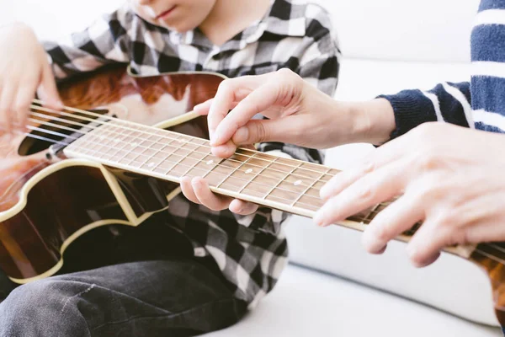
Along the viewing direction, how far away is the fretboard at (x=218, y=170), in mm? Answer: That's 794 millimeters.
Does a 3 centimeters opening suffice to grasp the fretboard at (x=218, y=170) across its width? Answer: no
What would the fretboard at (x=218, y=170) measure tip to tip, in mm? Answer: I make the fretboard at (x=218, y=170) about 440 millimeters.
